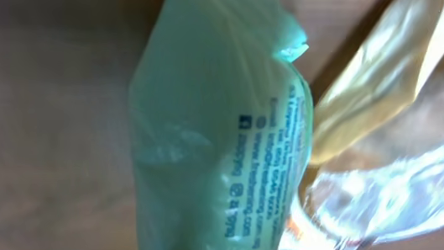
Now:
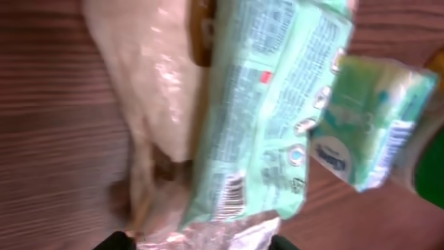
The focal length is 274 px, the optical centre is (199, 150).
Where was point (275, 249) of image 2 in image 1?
on the gripper
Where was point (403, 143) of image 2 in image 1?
out of view
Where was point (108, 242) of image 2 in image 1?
on the gripper
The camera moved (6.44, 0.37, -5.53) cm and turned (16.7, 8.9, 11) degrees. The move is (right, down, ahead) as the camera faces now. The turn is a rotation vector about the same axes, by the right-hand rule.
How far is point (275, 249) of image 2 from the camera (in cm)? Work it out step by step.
Match in image 1: it moves with the camera, so can't triangulate
Depth ≈ 8.6 cm
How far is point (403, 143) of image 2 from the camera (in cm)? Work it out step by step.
Match in image 1: out of view, so can't triangulate
Depth ≈ 16.0 cm
